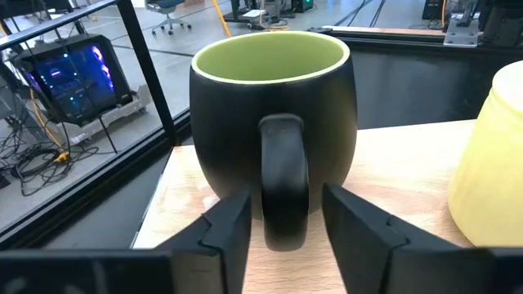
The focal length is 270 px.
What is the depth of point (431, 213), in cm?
17.8
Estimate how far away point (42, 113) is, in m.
2.010
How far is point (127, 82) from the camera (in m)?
2.266
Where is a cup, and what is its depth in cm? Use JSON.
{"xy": [274, 115], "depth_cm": 11.4}
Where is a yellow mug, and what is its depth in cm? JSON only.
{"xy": [485, 198], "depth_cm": 14.0}
